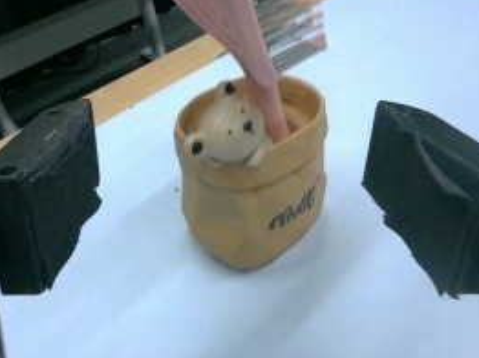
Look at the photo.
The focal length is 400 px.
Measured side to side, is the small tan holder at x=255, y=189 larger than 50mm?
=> yes
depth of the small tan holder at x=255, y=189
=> approx. 18cm
